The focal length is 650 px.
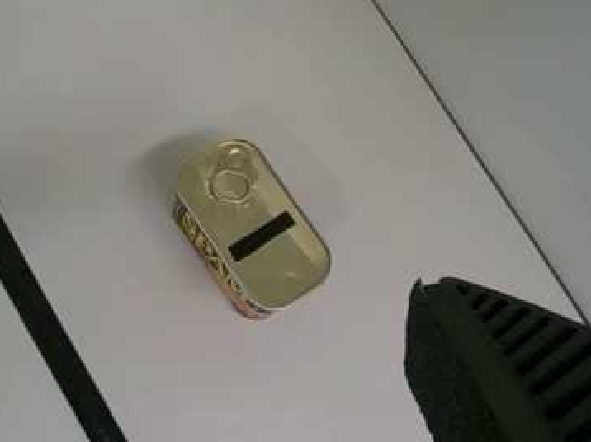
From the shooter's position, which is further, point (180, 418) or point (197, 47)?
point (197, 47)

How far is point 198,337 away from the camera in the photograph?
384mm

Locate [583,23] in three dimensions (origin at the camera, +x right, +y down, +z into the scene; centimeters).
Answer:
(15.4, -10.6, 37.1)

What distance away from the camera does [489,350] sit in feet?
0.305

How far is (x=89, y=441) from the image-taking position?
35.0cm

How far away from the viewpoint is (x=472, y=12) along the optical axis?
1.401 ft

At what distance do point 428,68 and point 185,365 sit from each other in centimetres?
27.2

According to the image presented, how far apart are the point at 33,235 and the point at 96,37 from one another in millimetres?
141

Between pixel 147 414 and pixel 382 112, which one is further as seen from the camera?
pixel 382 112

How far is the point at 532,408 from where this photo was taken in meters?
0.081

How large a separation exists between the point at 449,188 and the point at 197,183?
0.188m

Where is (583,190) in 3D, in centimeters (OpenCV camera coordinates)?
(17.7, -1.8, 41.9)

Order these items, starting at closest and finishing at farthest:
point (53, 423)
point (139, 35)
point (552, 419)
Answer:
point (552, 419), point (53, 423), point (139, 35)

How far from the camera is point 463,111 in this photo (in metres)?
0.471

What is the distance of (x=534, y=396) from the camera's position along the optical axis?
0.086m

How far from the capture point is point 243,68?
446 mm

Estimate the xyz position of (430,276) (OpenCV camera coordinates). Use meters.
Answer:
(0.088, 0.037, 0.437)

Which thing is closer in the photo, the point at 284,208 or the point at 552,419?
the point at 552,419

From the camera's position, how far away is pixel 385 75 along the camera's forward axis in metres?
0.475

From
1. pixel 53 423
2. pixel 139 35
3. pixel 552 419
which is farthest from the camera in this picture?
pixel 139 35

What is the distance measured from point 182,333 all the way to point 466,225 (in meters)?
0.208

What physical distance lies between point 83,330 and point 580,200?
31.6 centimetres

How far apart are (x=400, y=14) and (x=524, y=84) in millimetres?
109
